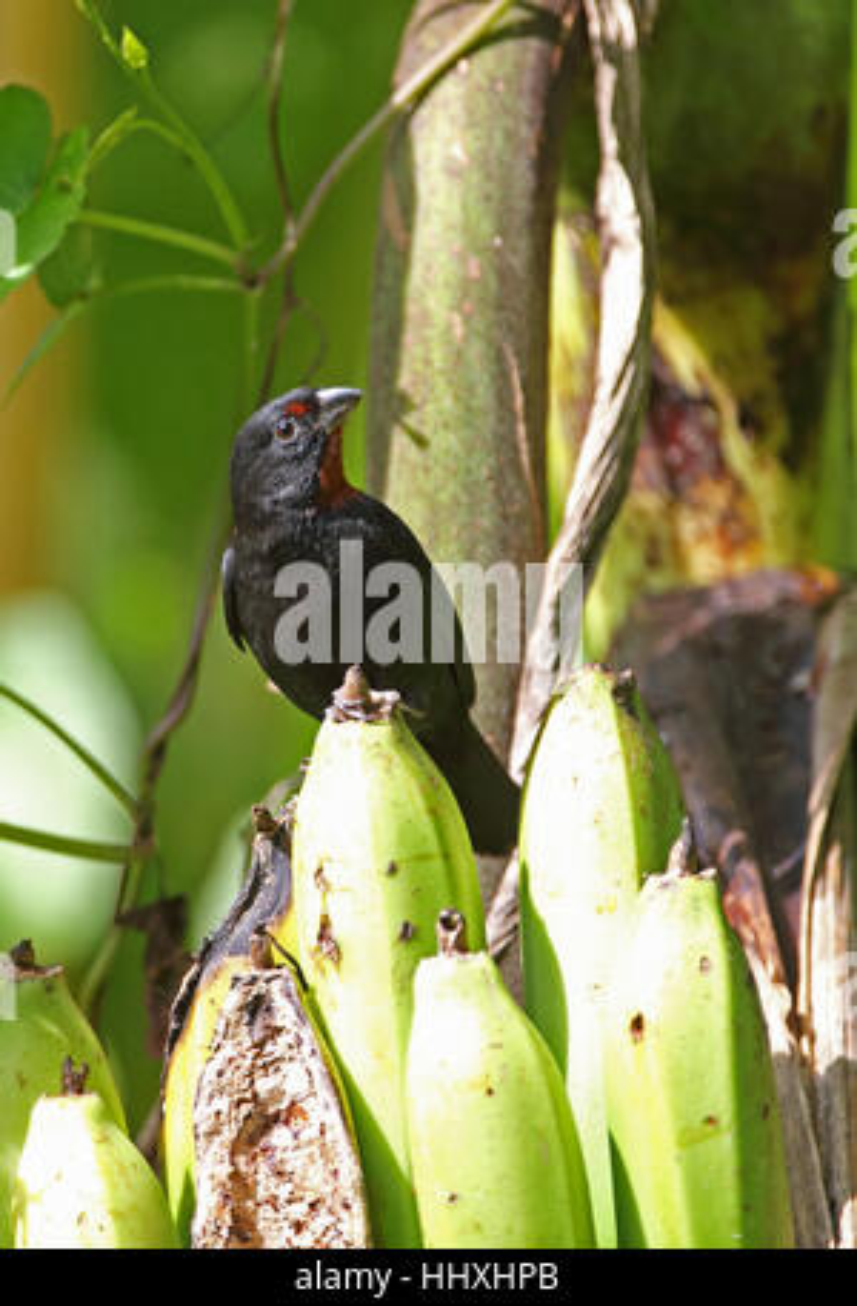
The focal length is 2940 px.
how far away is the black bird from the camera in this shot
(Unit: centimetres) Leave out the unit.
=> 78.7
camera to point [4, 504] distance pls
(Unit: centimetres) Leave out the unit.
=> 106.4
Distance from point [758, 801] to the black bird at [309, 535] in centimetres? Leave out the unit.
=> 18.1
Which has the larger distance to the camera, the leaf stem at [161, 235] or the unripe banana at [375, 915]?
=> leaf stem
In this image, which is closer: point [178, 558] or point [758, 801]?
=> point [758, 801]
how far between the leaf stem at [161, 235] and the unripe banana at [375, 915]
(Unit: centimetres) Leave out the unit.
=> 26.2
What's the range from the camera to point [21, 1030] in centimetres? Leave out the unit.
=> 65.1
